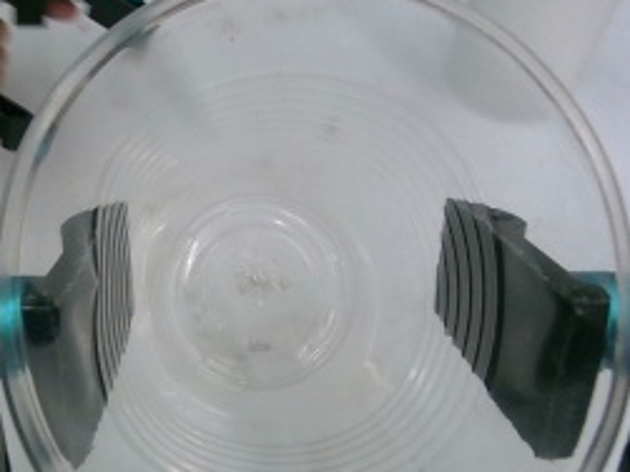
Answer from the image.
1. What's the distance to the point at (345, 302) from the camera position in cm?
12.6
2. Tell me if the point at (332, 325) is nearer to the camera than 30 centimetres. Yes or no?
yes
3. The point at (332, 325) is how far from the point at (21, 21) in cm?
24.5
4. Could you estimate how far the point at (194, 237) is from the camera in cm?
12.3
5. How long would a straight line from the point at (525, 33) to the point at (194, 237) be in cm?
23.5
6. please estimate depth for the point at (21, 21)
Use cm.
26.0
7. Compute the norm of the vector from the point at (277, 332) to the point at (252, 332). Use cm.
0.5
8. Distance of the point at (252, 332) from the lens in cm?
11.8
